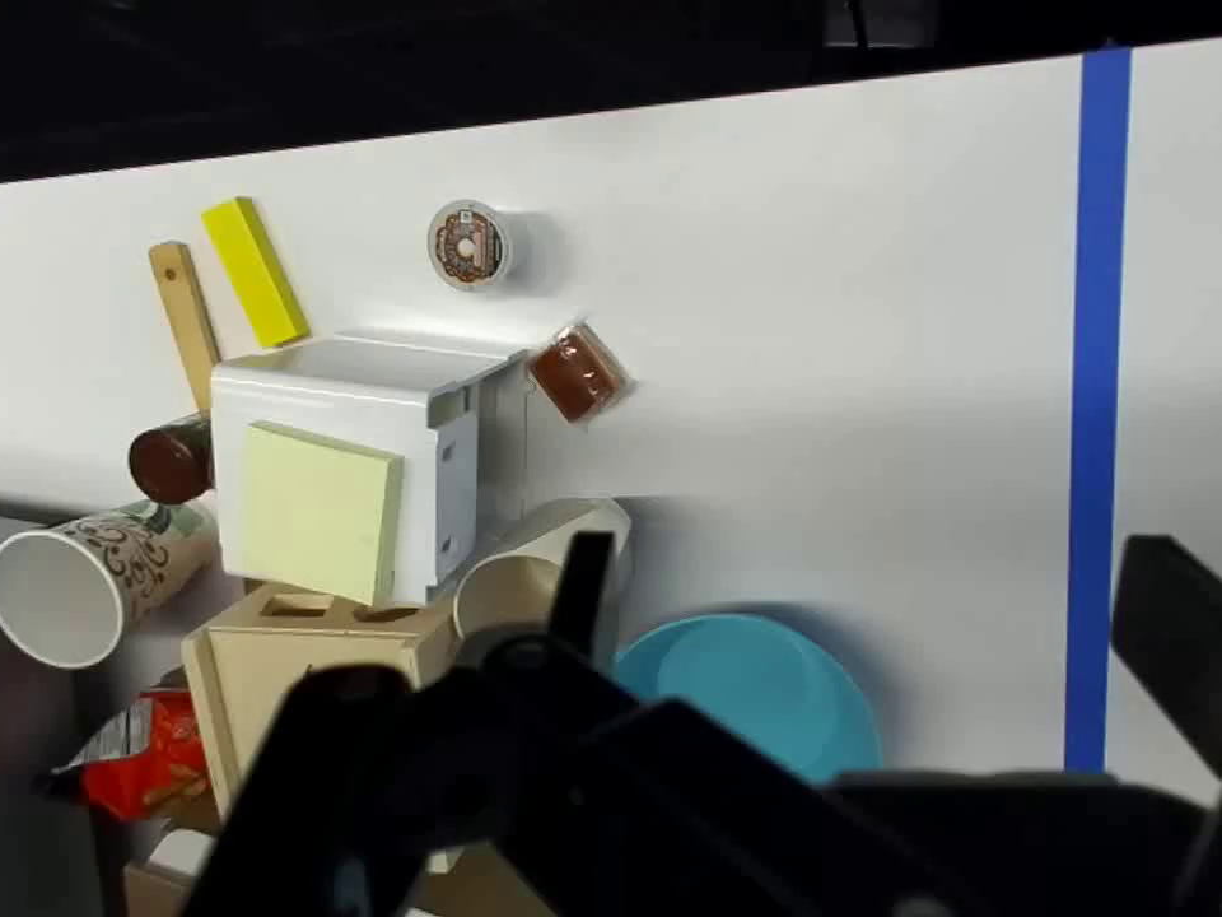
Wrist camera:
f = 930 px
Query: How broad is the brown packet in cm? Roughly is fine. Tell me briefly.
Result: Somewhere near 5 cm.
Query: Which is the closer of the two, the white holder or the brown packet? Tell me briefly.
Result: The closer one is the white holder.
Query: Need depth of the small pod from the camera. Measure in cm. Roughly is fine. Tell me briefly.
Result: 52 cm from the camera.
